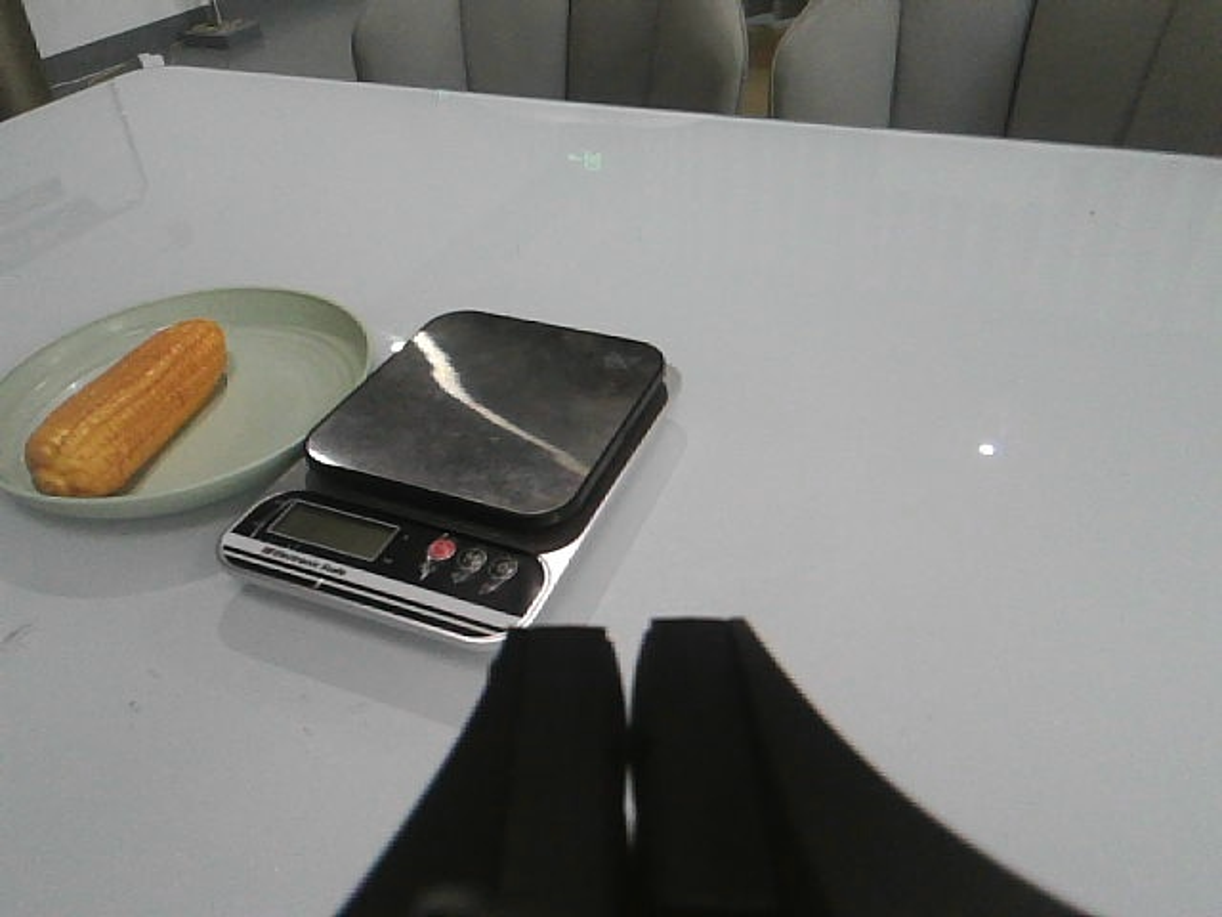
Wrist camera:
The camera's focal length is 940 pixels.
the corn real-world length: 12 cm.
the scale distance from viewpoint: 40 cm.
the corn width estimate: 5 cm.
straight-line distance the corn near column 107, row 430 to the scale near column 447, row 491: 17 cm.
